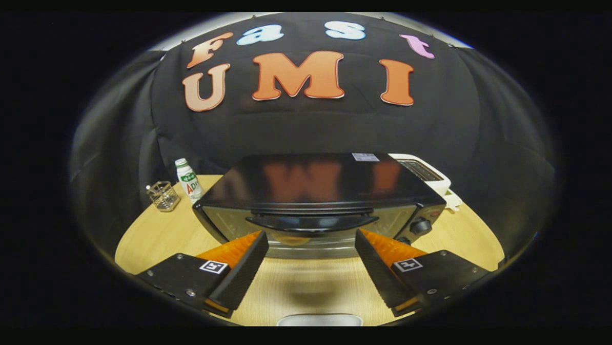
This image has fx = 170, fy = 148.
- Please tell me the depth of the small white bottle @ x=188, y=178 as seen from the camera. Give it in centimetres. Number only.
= 42.9
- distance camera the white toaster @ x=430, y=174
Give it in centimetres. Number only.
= 36.2
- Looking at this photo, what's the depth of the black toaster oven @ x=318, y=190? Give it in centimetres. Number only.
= 23.0
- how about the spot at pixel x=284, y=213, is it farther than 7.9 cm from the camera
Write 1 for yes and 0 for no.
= 1
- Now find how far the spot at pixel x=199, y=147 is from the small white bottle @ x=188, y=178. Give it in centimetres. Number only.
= 41.3
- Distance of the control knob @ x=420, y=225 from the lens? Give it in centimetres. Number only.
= 19.4
